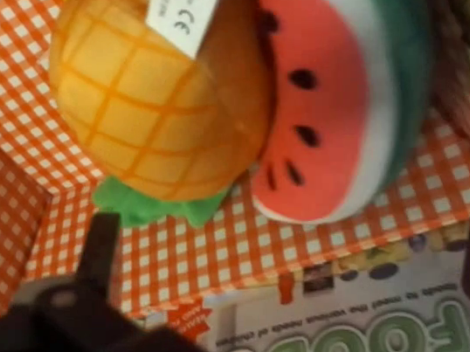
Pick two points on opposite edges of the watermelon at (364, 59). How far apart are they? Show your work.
Physical size ≈ 4.9 cm
Opposite edges: (275, 62), (431, 58)
Size in pixels = √((431 - 275)² + (62 - 58)²) = 156 px
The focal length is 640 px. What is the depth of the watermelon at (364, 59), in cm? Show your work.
Distance = focal length × physical size / size in pixels = 640 × 4.9 / 156 = 20.1 cm
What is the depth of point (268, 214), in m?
0.272
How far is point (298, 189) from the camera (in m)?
0.245
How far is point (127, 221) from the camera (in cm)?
30.8
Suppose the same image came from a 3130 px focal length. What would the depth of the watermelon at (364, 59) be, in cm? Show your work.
Distance = focal length × physical size / size in pixels = 3130 × 4.9 / 156 = 98.3 cm
